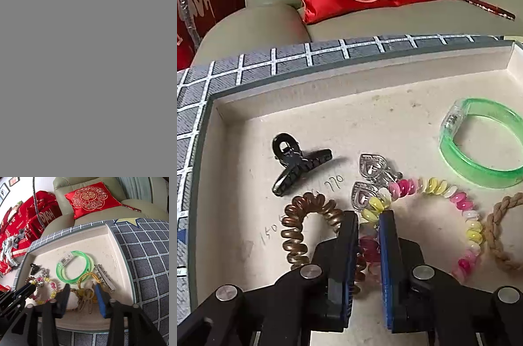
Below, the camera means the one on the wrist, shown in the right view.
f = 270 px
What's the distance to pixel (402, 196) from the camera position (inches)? Roughly 6.4 in.
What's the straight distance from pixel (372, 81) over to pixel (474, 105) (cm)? Estimated: 8.6 cm.
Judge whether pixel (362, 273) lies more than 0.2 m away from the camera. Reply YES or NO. NO
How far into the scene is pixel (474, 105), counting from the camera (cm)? Its depth is about 19.0 cm.
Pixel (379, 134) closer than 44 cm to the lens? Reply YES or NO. YES
